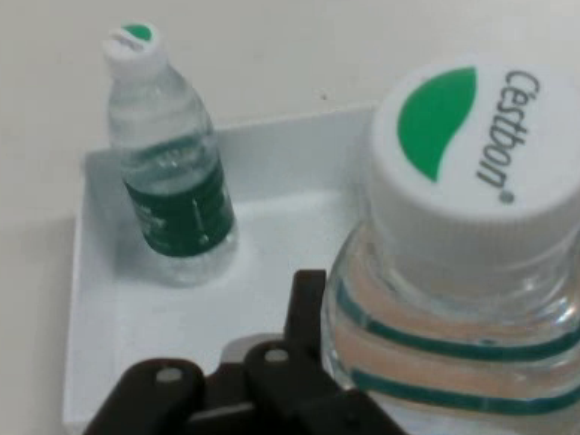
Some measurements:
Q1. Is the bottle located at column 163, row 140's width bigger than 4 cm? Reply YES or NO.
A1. YES

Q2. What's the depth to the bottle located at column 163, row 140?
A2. The depth is 49.5 cm.

